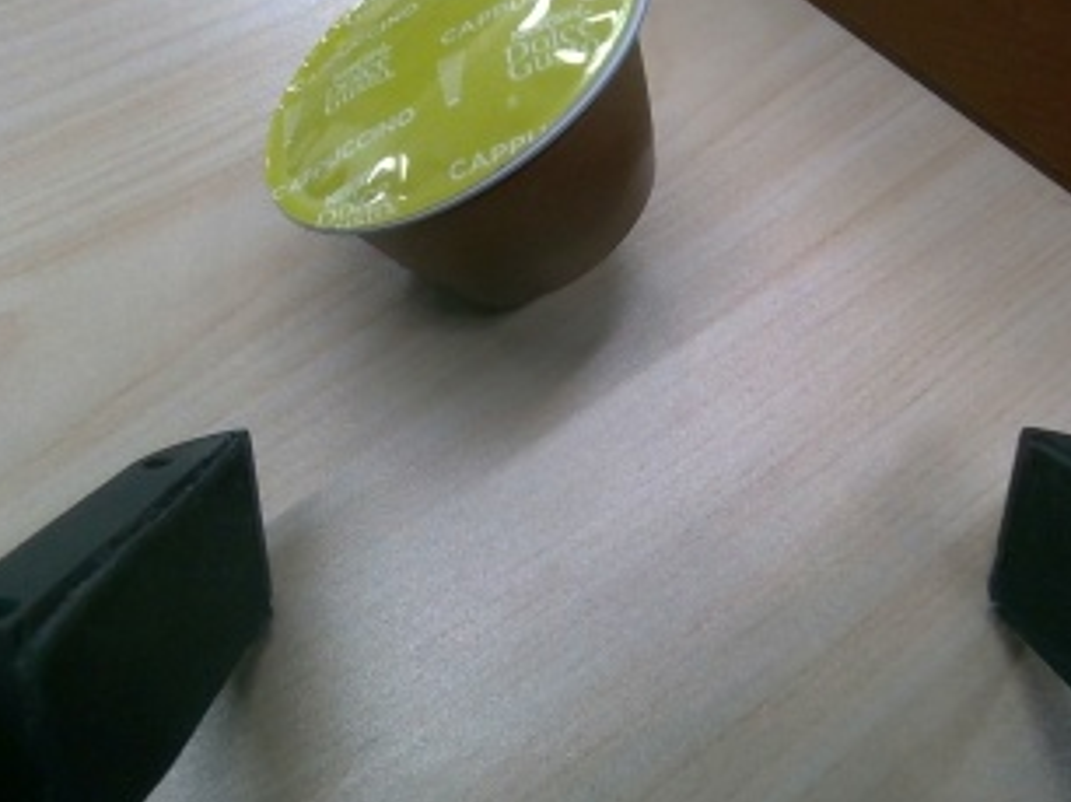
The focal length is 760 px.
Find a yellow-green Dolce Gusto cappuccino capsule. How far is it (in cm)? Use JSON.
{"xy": [463, 120], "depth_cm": 8.5}
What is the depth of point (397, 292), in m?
0.12
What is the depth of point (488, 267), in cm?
9.9
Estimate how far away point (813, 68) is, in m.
0.15
